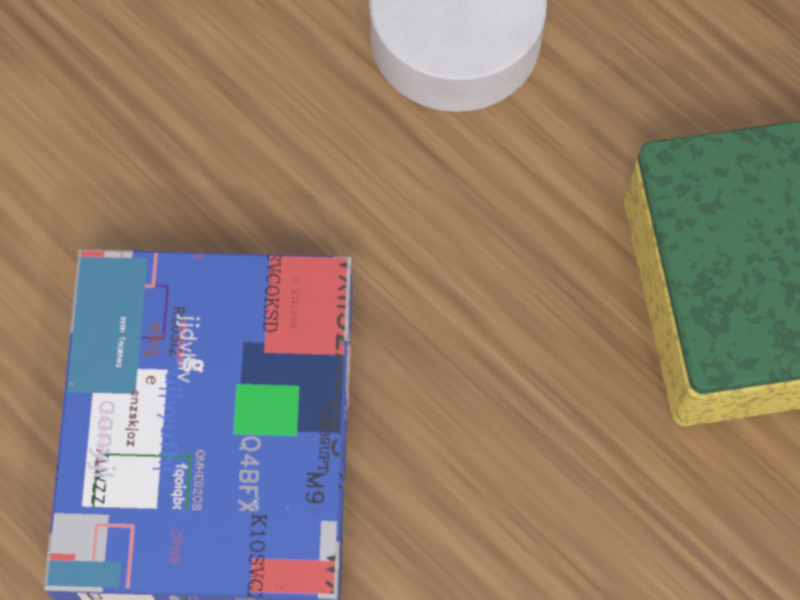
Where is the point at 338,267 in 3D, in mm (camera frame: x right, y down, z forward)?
(-16, -9, 451)

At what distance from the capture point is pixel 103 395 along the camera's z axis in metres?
0.44

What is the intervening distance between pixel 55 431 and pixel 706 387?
0.17 metres

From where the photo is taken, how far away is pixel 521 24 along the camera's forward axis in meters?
0.49

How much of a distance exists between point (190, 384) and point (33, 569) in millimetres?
66

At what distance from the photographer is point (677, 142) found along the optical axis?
458 mm

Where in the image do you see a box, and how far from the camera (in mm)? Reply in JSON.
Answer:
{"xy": [203, 428], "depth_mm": 435}

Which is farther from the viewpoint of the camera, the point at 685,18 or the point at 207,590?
the point at 685,18

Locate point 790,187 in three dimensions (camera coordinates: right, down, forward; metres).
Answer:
(0.103, -0.030, 0.453)

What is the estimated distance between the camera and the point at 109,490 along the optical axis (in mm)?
429

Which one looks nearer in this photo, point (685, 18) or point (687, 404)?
point (687, 404)

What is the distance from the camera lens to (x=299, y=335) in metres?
0.44

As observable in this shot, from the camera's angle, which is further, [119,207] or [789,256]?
[119,207]

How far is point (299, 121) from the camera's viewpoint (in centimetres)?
49.8

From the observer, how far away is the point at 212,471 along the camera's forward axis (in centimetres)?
43.1

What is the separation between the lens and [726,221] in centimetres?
44.9

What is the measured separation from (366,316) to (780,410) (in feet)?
0.38
